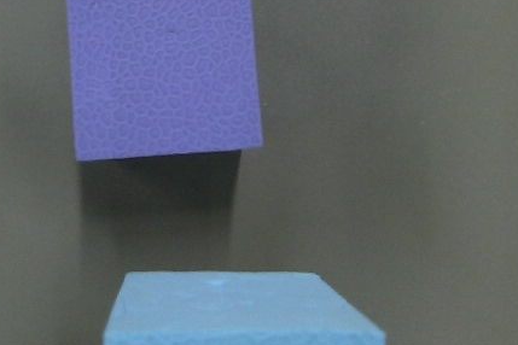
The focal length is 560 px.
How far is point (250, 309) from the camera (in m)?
0.135
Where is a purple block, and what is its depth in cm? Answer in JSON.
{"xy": [163, 64], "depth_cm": 18.0}
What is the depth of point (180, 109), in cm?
18.0
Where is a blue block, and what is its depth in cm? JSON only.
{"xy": [243, 334], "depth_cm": 12.1}
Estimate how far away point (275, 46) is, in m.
0.241
